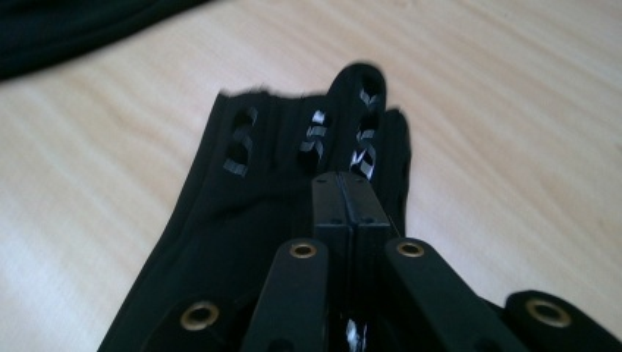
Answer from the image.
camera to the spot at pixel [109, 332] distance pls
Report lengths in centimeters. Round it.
In camera coordinates, the spot at pixel [109, 332] has a depth of 11 cm.

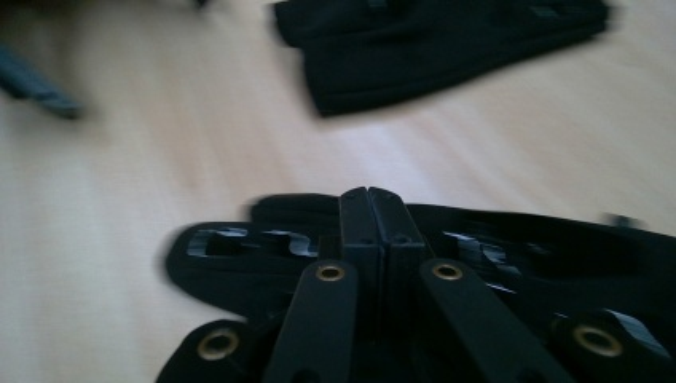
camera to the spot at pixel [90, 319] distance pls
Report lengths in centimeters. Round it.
In camera coordinates, the spot at pixel [90, 319] has a depth of 12 cm.

